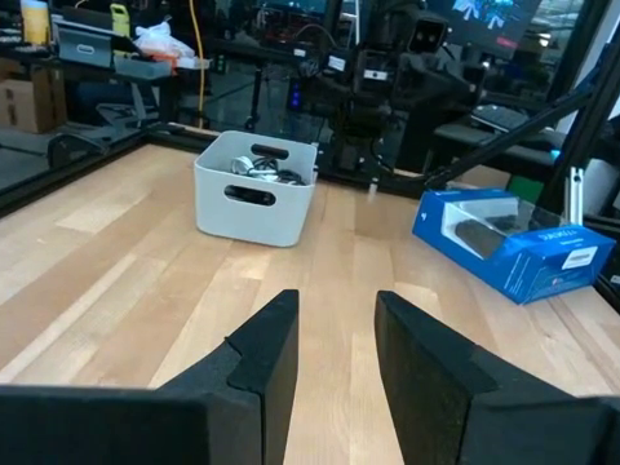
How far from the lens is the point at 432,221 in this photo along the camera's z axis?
584 mm

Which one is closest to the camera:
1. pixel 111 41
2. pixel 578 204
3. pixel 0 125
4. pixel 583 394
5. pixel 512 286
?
pixel 583 394

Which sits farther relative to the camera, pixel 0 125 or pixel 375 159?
pixel 0 125

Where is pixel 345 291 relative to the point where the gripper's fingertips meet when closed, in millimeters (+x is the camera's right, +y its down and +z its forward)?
(29, 41, 329)

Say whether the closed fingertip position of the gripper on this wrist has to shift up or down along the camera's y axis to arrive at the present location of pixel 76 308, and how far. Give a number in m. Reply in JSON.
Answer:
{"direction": "down", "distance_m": 0.041}

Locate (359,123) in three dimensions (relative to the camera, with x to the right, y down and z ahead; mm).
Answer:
(83, -184, 709)

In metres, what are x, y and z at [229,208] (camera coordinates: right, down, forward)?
(-0.092, -0.027, 0.471)

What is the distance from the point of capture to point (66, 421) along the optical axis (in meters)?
0.034

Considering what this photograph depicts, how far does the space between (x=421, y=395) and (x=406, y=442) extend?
15 millimetres

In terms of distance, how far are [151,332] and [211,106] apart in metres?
3.102

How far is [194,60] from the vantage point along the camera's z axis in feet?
7.192

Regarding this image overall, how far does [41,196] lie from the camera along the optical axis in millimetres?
490

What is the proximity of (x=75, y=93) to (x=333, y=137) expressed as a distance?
3017 mm

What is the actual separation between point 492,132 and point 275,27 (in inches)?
94.70

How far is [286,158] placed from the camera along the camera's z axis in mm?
624

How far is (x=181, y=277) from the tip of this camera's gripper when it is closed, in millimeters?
323

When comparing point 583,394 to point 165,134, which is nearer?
point 583,394

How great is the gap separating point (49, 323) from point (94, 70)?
1832mm

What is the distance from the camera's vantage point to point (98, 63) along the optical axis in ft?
5.857

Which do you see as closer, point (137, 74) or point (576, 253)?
point (576, 253)

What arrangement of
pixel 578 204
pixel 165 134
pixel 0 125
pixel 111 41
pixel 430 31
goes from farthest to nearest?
1. pixel 0 125
2. pixel 111 41
3. pixel 165 134
4. pixel 578 204
5. pixel 430 31

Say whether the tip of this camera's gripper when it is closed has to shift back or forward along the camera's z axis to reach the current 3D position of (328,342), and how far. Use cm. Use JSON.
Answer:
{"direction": "forward", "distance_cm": 24.8}

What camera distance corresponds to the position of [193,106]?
2.334 m

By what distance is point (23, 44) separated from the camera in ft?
5.792

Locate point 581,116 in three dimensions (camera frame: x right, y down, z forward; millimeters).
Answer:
(430, -183, 669)

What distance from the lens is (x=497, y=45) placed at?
1296mm
